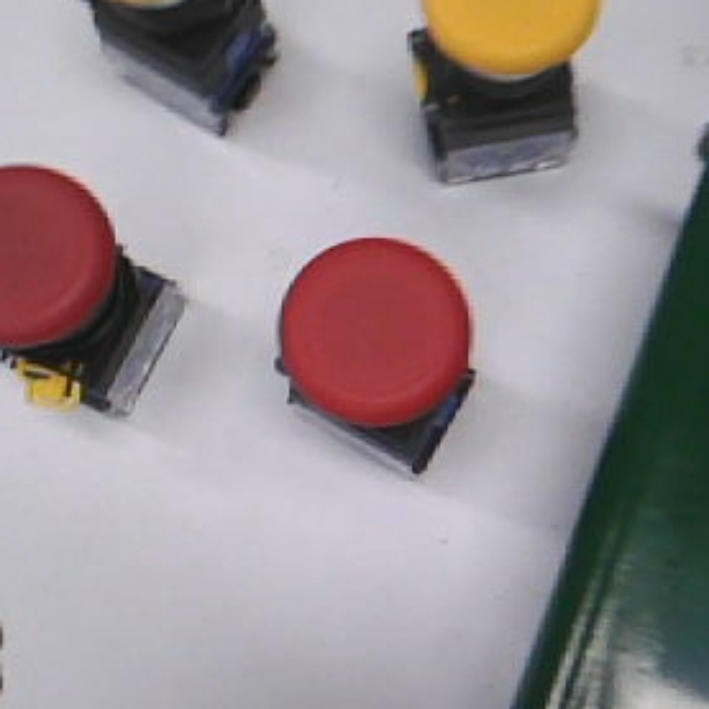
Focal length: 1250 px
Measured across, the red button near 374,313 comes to 0.037 metres.
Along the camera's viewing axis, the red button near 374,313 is 0.245 metres out.
